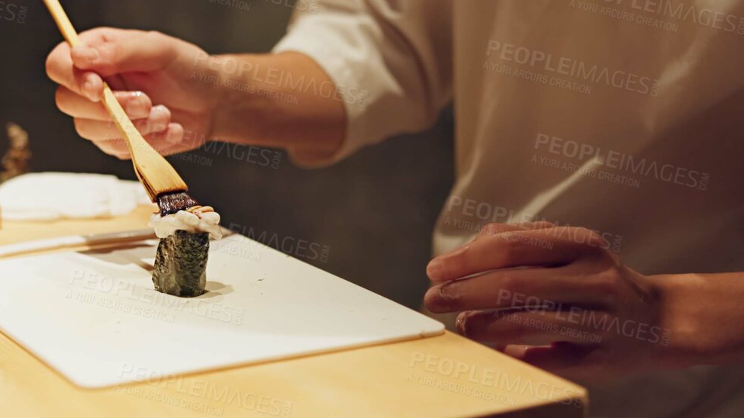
What's the nigiri sushi located at (182, 245)'s width? Roughly is fine. Tell me briefly.
=> Looks like 0.03 meters.
What's the camera depth reading for the bamboo brush located at (140, 147)? Roughly is fine. Tell me briefly.
=> I'd say 1.00 meters.
How long would a straight line from the nigiri sushi located at (182, 245) to the bamboo brush located at (140, 147) be? Roughly is fine. Tell me briefly.
=> About 0.12 meters apart.
How much length does the nigiri sushi located at (182, 245) have? Roughly is fine. Tell me briefly.
=> close to 0.06 meters
